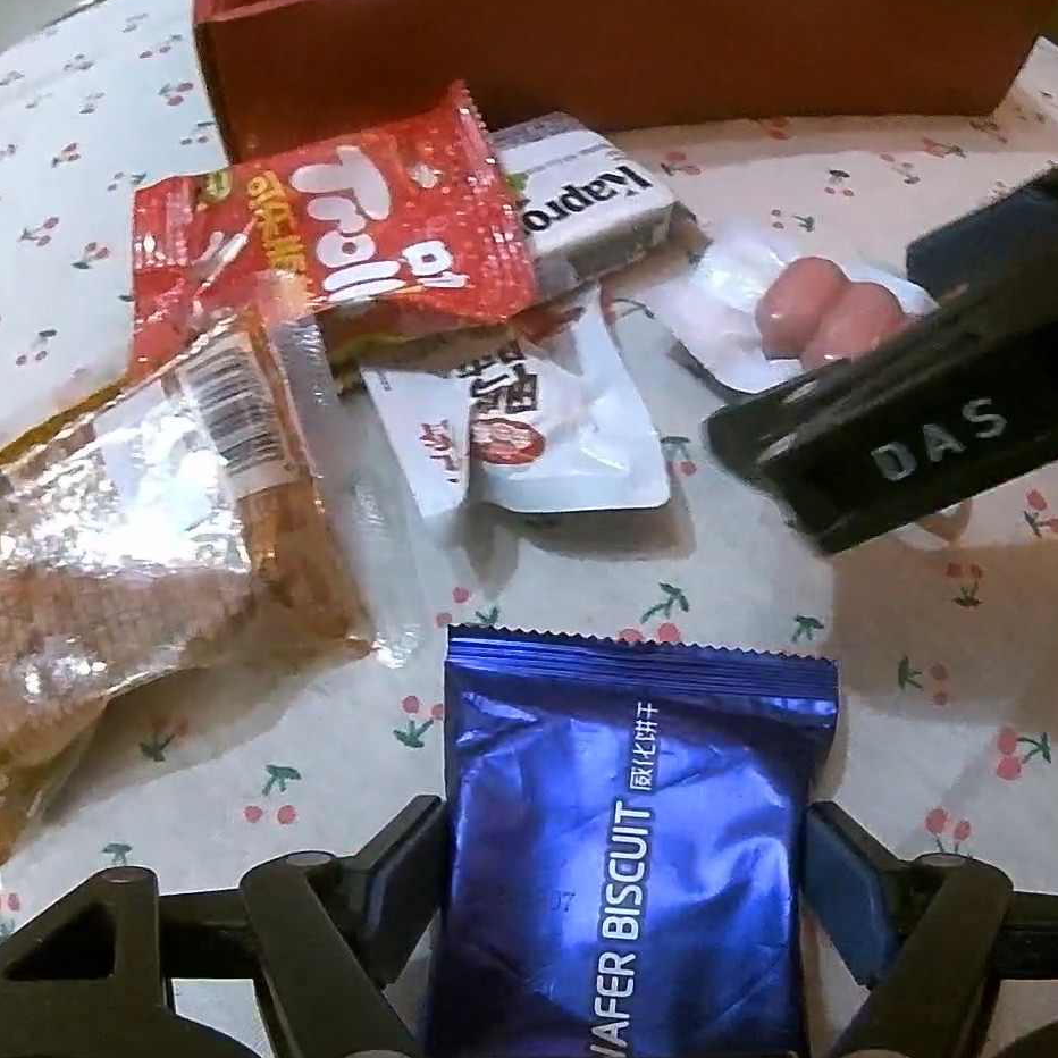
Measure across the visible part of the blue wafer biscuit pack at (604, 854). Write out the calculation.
Physical size ≈ 6.0 cm
Edges: (453, 846), (795, 866)
Apparent size = √((795 − 453)² + (866 − 846)²) = 343 px
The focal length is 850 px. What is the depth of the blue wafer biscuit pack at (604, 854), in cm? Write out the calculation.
Distance from the camera = focal length × physical size ÷ apparent size = 850 × 6.0 ÷ 343 = 14.9 cm
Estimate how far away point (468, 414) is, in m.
0.173
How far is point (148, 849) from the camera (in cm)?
15.2
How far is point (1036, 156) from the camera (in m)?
0.271
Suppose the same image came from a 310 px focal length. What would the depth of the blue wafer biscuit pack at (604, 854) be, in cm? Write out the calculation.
Distance from the camera = focal length × physical size ÷ apparent size = 310 × 6.0 ÷ 343 = 5.4 cm
